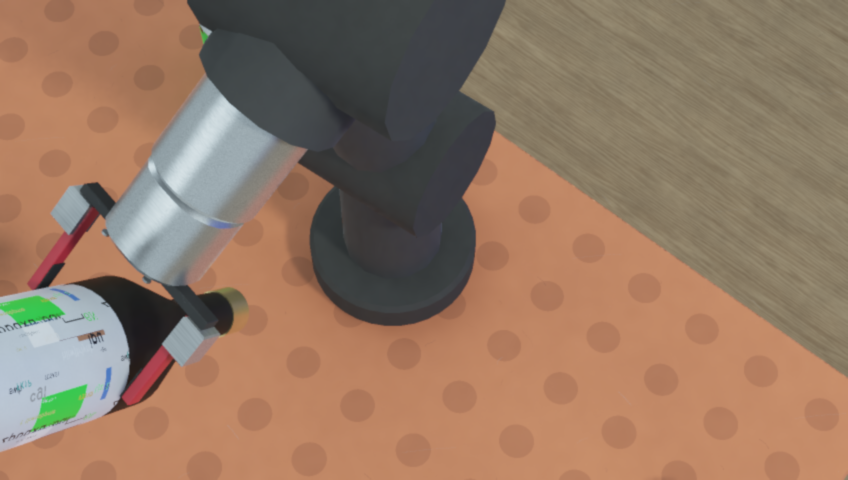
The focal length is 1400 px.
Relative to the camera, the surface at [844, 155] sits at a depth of 225.0 cm.
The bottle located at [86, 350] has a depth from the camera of 71.9 cm.
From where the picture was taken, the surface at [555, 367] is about 114.7 cm away.
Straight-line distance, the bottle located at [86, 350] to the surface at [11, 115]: 59.3 cm.
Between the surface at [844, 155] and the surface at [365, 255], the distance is 135.1 cm.
